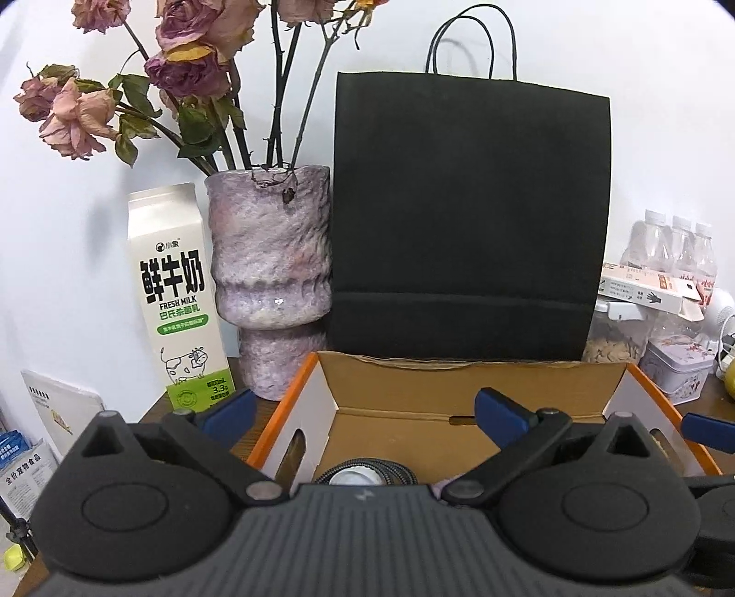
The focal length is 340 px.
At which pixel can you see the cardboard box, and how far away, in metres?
(460,395), 0.314 metres

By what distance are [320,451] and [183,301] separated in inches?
7.17

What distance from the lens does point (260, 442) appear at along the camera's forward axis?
0.20 m

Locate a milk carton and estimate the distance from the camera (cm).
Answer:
(177, 294), 27.9 cm

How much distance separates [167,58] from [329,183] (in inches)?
7.29

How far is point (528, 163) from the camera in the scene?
24.9 centimetres

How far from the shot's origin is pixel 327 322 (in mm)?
336

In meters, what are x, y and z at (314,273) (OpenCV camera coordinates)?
(-0.047, -0.030, 0.313)

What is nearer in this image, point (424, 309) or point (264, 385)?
point (424, 309)

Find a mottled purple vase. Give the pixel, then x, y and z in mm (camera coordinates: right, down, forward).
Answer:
(269,280), at (-84, -23, 294)

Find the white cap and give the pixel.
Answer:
(355, 479)

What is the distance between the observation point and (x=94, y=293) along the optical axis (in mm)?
474

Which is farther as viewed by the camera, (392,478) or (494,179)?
(494,179)

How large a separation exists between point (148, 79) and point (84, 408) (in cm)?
73.3

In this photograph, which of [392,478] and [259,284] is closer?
[392,478]

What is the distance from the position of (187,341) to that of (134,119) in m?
0.22

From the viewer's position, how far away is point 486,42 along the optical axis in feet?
0.98

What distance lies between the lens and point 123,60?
1.070 feet

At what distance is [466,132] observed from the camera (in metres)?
0.25

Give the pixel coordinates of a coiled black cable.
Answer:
[400,471]

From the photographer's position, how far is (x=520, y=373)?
0.30m

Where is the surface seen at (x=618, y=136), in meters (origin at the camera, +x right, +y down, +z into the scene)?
(0.331, -0.223, 0.315)
